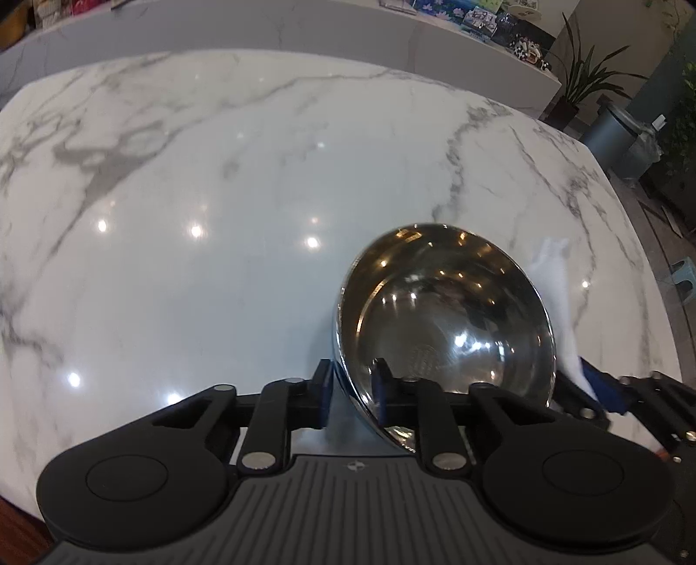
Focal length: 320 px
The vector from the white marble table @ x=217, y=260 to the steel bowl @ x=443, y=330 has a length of 15.5 cm.
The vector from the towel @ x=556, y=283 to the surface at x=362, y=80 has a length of 35.7 cm.
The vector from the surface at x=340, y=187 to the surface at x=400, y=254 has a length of 12.6 cm.
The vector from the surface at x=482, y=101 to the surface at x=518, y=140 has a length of 9.6 cm.
